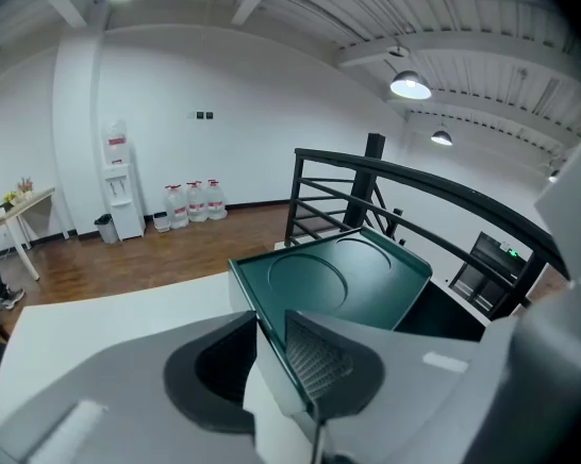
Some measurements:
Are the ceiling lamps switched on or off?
The ceiling lamps are switched on.
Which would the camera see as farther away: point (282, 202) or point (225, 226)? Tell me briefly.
Farther: point (282, 202)
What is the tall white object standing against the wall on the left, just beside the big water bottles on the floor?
A water dispenser.
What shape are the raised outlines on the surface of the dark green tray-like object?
Round.
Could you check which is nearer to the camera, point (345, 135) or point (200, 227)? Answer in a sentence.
I'd say point (200, 227).
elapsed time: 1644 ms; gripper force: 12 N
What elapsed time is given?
1644 ms
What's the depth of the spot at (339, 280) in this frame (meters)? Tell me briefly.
0.17 meters, roughly.
